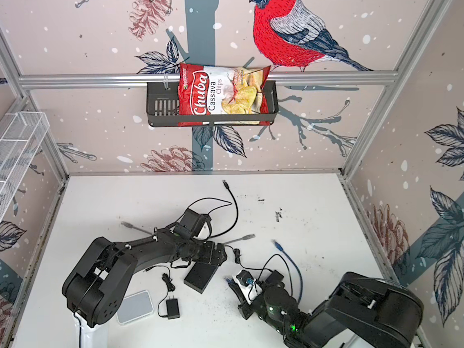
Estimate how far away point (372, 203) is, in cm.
112.6
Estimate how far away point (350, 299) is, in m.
0.54
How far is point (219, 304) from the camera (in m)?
0.89
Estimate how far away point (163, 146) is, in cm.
120.3
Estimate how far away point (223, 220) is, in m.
1.09
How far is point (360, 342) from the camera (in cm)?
54.1
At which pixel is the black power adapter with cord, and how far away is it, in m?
(172, 306), 0.858 m
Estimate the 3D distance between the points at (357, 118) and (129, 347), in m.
1.09
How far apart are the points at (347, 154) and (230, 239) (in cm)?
63.8
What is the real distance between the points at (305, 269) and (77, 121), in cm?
95.6
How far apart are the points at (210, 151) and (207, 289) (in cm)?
57.2
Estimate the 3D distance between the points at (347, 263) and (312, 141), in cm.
49.2
